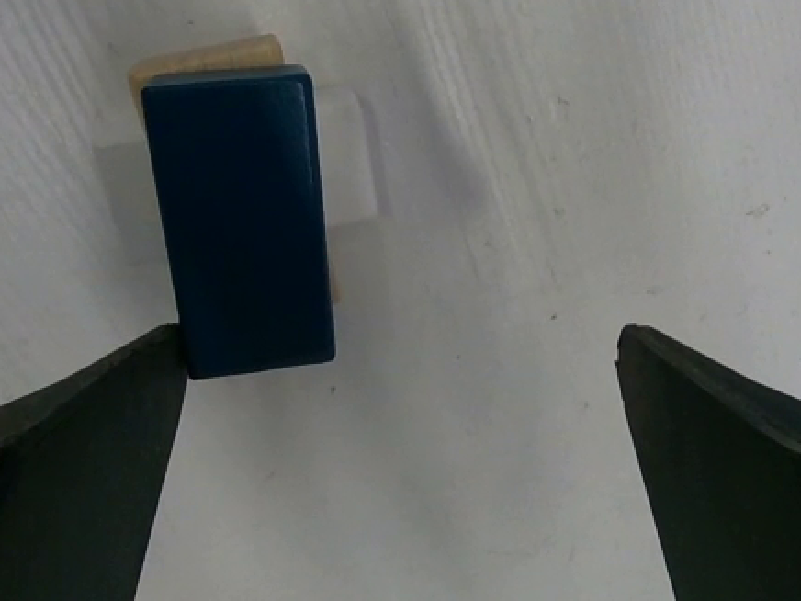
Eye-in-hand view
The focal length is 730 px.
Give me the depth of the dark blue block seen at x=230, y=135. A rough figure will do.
About 13 cm.
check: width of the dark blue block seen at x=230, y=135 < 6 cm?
Yes.
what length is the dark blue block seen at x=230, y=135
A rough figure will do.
About 6 cm.
